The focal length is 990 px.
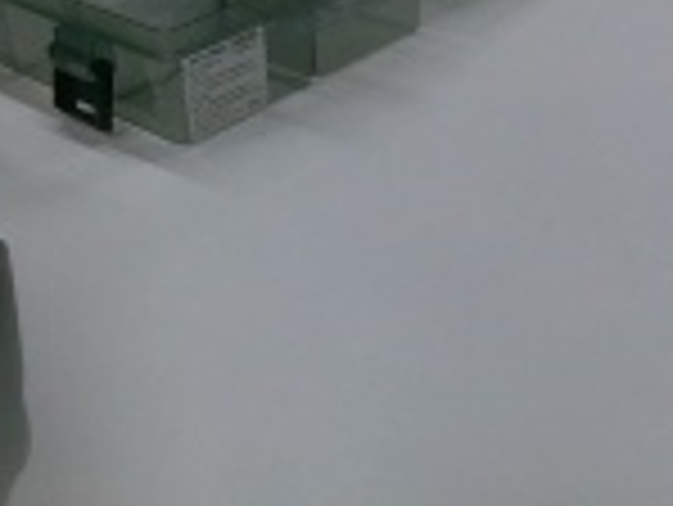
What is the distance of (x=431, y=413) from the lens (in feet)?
0.706

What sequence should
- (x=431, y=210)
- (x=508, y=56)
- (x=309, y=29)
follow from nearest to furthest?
(x=431, y=210) → (x=309, y=29) → (x=508, y=56)

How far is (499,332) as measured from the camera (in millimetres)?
235

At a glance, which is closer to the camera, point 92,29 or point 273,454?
point 273,454

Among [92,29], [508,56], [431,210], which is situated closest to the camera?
[431,210]

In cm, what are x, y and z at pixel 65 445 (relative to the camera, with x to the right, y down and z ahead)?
(-5.7, 4.1, 21.5)

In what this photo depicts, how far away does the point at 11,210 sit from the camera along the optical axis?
0.962 ft

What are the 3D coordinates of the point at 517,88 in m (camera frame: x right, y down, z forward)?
(0.064, -0.058, 0.339)

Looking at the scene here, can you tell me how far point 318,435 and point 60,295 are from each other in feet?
0.282

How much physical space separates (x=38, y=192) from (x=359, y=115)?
0.105 meters

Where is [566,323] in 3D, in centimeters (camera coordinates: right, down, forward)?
(5.6, 1.7, 23.6)

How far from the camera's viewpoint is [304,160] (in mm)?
307

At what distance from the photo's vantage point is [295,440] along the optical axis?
21.1cm

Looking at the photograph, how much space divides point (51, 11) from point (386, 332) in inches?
6.65

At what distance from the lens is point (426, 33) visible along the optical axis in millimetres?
380

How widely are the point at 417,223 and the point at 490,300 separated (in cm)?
3.9

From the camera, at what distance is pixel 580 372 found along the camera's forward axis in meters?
0.221

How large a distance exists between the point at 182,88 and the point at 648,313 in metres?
0.155

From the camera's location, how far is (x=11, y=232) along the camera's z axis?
0.283 m

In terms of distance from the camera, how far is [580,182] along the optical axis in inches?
11.35

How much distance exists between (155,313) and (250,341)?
2.8cm

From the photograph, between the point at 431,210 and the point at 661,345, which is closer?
the point at 661,345

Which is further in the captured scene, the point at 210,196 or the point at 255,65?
the point at 255,65
